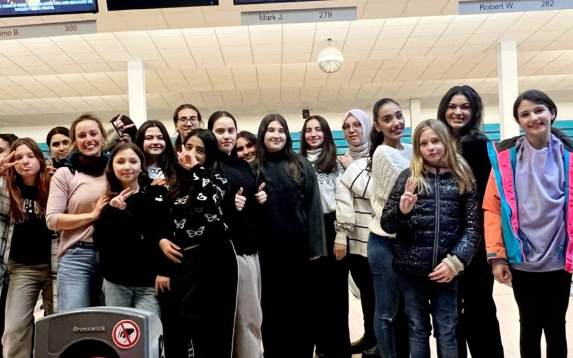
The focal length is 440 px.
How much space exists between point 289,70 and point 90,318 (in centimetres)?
681

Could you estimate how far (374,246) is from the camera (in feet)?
6.94

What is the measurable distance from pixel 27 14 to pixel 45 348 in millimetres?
2856

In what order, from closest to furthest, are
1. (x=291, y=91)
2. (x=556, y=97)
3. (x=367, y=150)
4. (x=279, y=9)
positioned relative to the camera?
(x=367, y=150) < (x=279, y=9) < (x=291, y=91) < (x=556, y=97)

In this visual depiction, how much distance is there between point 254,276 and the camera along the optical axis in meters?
2.00

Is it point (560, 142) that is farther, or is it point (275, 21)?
point (275, 21)

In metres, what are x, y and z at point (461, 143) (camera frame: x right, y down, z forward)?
(0.79, -0.16, 2.01)

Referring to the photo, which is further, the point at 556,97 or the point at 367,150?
the point at 556,97

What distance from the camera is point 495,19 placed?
5.66m

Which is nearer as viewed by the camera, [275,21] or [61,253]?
[61,253]

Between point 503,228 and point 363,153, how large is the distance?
2.88 feet

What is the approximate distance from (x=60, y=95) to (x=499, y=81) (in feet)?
26.3

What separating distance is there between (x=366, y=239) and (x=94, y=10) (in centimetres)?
276

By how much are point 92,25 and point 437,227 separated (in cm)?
313

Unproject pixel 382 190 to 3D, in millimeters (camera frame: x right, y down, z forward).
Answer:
(454, 54, 2088)

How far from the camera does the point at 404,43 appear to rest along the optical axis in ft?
20.7

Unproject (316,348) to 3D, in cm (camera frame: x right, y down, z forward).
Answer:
(18, 100, 257)

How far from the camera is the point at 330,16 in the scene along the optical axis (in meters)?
3.63

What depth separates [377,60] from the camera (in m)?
7.36

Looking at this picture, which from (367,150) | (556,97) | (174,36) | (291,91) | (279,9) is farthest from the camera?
(556,97)

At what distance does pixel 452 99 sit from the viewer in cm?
204

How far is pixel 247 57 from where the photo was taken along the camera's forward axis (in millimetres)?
6599

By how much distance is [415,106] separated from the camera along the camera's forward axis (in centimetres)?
1147
